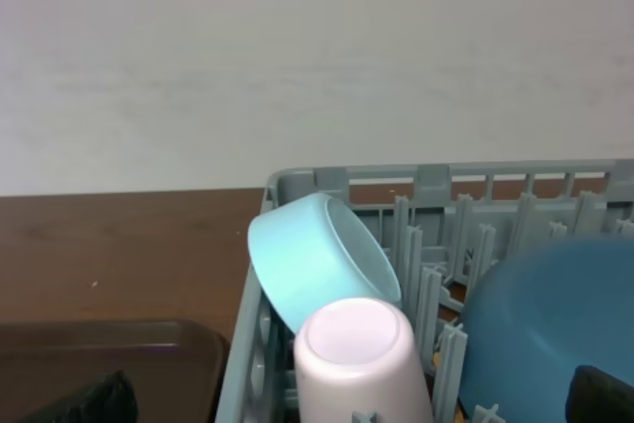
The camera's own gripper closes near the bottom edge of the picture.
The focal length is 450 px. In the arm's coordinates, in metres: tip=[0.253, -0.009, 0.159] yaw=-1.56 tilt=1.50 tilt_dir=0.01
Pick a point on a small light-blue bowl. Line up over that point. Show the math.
Small light-blue bowl: pixel (319, 259)
Where the gripper would land: below the picture
Offset right in the picture: about -0.014 m
Offset up in the picture: about 0.149 m
Picture right, in the arm's axes = (cos(yaw), sin(yaw)) = (cos(-1.56), sin(-1.56)) = (0.011, -1.000)
Picture up, in the arm's axes = (-sin(yaw), cos(yaw)) = (1.000, 0.011)
Move = offset right * picture right + offset up * picture up = -0.014 * (0.011, -1.000) + 0.149 * (1.000, 0.011) = (0.149, 0.016) m
New position = tip + move = (0.253, -0.009) + (0.149, 0.016) = (0.402, 0.007) m
Distance to move = sqrt(0.149^2 + 0.016^2) = 0.150 m
Already lined up (within 0.02 m)? 0.150 >= 0.02, so no
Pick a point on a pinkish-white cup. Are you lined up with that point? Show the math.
Pinkish-white cup: pixel (359, 367)
Where the gripper would land: below the picture
Offset right in the picture: about 0.005 m
Offset up in the picture: about 0.077 m
Picture right, in the arm's axes = (cos(yaw), sin(yaw)) = (cos(-1.56), sin(-1.56)) = (0.011, -1.000)
Picture up, in the arm's axes = (-sin(yaw), cos(yaw)) = (1.000, 0.011)
Move = offset right * picture right + offset up * picture up = 0.005 * (0.011, -1.000) + 0.077 * (1.000, 0.011) = (0.077, -0.004) m
New position = tip + move = (0.253, -0.009) + (0.077, -0.004) = (0.330, -0.013) m
Distance to move = sqrt(0.077^2 + (-0.004)^2) = 0.077 m
Lined up (within 0.02 m)? 0.077 >= 0.02, so no
